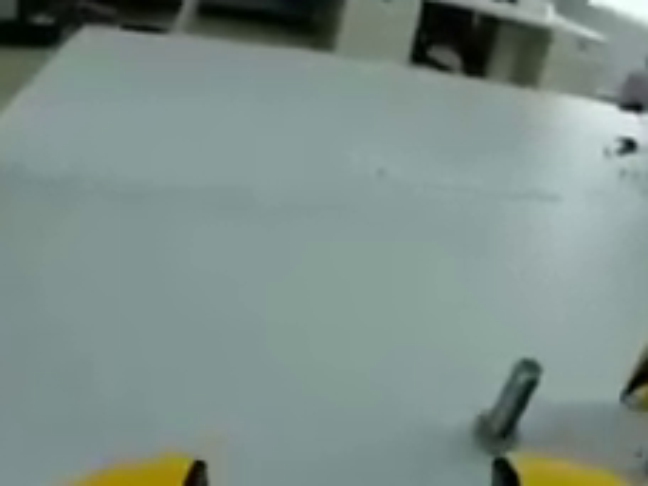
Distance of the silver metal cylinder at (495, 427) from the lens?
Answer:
Close to 0.372 meters.
